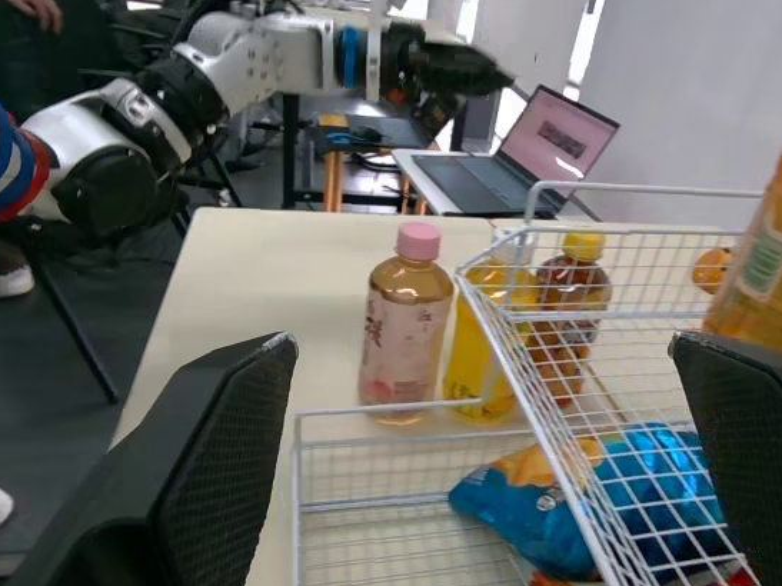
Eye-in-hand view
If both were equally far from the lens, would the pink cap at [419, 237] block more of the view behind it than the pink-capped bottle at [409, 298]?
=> no
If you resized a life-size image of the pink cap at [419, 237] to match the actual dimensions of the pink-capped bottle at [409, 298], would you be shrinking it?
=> no
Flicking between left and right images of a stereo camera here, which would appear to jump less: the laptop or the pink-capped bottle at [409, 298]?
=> the laptop
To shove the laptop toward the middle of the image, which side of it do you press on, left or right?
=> right
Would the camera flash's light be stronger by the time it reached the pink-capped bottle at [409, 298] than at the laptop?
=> yes
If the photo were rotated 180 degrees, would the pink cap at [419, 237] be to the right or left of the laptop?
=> right
